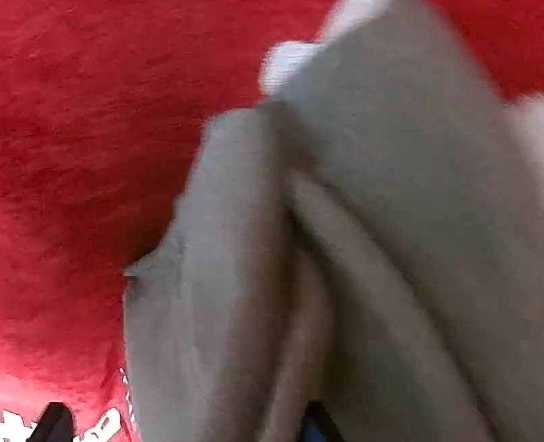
What's the camera's distance to the surface at (258, 364) in mm?
110 mm
What is the depth value of the surface at (125, 127) in mm?
225 mm
distance camera the surface at (277, 339)
I need it in mm.
115 mm
